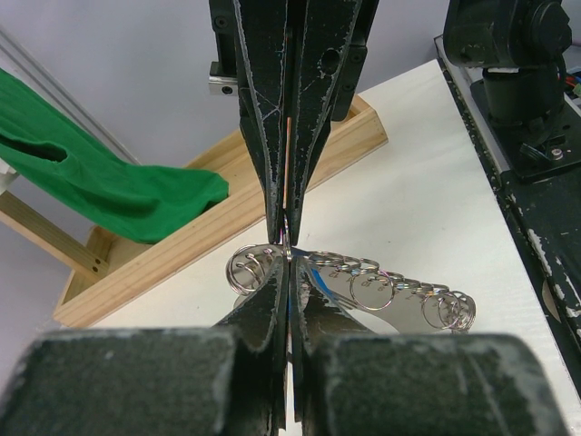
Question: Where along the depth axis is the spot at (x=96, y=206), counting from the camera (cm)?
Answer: approx. 49.9 cm

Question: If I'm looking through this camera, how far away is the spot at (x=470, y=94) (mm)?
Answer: approx. 455 mm

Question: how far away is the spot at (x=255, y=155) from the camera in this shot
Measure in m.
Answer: approx. 0.185 m

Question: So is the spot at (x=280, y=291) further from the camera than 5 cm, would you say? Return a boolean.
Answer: true

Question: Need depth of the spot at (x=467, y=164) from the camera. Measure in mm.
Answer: approx. 382 mm

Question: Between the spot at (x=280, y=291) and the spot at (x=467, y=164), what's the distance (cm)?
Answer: approx. 34.6 cm

